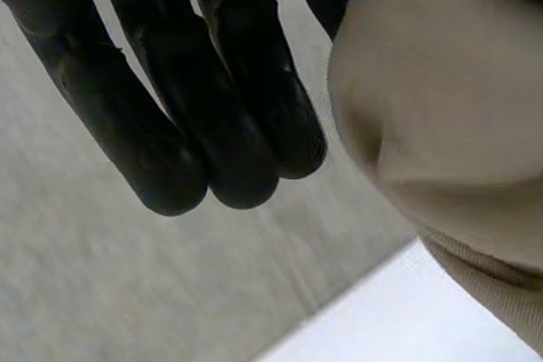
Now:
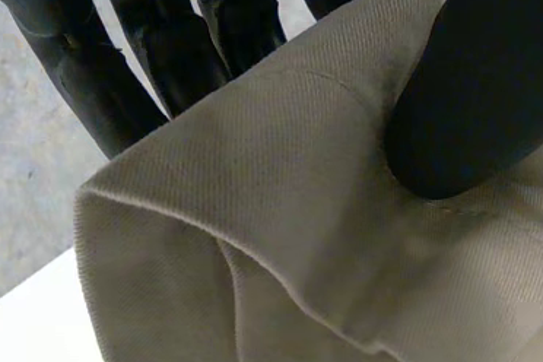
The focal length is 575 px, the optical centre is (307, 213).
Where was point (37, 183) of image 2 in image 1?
out of view
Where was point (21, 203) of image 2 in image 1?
out of view
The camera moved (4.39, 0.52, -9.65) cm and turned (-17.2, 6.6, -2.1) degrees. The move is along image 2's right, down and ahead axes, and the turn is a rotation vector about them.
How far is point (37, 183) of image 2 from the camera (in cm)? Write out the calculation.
In image 1: out of view, so can't triangulate
Depth by eye ≈ 64.2 cm
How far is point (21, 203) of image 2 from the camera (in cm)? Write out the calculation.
In image 1: out of view, so can't triangulate
Depth by eye ≈ 64.1 cm
